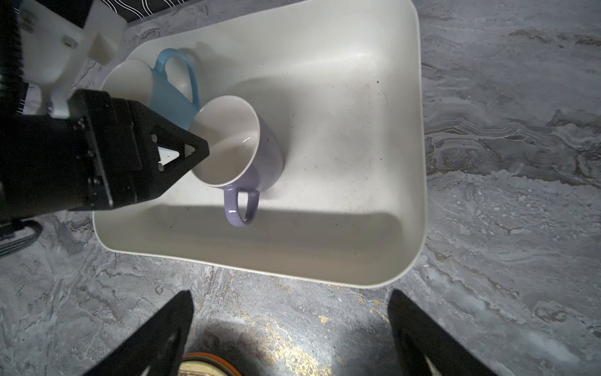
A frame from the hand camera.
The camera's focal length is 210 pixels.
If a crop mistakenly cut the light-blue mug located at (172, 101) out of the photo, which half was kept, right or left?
right
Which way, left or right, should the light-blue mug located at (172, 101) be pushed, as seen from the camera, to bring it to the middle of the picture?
right
